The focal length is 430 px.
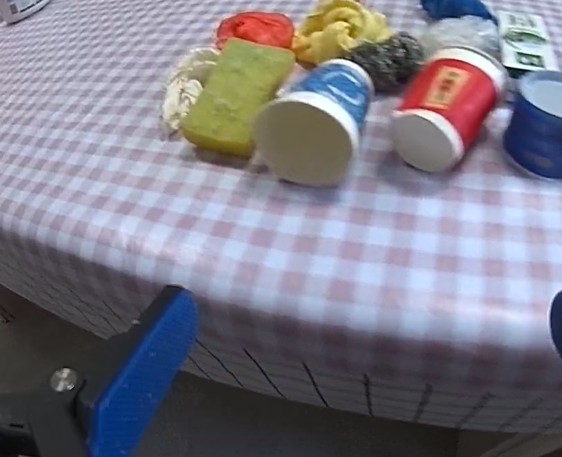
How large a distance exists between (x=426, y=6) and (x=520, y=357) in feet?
1.345

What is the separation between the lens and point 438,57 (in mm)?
273

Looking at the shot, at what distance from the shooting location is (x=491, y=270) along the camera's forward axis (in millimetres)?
225

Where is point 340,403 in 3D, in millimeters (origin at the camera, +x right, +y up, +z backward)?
(50, -167, -373)

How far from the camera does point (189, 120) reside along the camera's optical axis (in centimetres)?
32.2

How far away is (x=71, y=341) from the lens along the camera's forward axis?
125.5 cm

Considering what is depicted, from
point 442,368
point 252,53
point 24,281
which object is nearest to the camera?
point 442,368

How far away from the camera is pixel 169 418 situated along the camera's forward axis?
1062mm

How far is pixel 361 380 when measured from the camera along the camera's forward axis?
0.947ft

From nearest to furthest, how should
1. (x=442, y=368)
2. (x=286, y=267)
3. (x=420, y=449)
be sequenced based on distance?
1. (x=442, y=368)
2. (x=286, y=267)
3. (x=420, y=449)

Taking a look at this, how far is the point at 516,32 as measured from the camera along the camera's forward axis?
326mm

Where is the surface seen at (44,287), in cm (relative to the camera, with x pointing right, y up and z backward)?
(-26.2, -7.1, -40.8)

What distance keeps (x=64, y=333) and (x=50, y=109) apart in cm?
108.5

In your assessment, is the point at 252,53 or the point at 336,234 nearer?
the point at 336,234

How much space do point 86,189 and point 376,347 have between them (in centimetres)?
26.0

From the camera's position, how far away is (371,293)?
23.3cm

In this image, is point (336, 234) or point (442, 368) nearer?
point (442, 368)

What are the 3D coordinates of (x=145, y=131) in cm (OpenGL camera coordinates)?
(-12.8, 8.4, -37.0)

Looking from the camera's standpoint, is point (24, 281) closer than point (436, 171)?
No

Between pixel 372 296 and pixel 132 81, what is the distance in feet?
1.192

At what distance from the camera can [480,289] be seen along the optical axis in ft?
0.722

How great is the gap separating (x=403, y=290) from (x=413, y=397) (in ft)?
0.408

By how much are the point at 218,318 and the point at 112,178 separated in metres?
0.160
